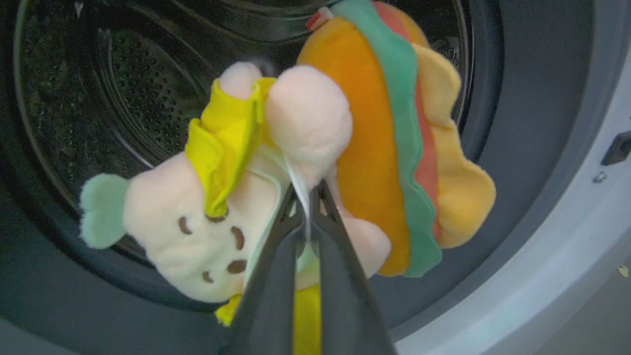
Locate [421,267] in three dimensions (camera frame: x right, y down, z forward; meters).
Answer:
(0.054, 0.047, 0.117)

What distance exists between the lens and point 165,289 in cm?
19.5

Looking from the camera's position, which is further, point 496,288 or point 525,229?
point 496,288

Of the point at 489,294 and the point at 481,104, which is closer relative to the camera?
the point at 481,104

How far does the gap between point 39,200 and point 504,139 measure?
0.963ft

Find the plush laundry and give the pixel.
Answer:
(305, 123)

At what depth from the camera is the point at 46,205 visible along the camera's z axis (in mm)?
142

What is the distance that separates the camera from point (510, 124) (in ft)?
0.48

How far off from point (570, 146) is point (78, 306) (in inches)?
11.43

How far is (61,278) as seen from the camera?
0.13 meters

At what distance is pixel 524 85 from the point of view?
0.13 metres

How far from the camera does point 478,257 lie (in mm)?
170

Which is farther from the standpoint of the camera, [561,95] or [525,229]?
[525,229]

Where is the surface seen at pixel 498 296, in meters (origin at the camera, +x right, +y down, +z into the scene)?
(0.168, 0.110, 0.207)

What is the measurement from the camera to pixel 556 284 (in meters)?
0.19

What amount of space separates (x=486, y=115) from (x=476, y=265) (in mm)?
107

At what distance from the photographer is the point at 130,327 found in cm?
15.1

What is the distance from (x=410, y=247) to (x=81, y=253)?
204 mm
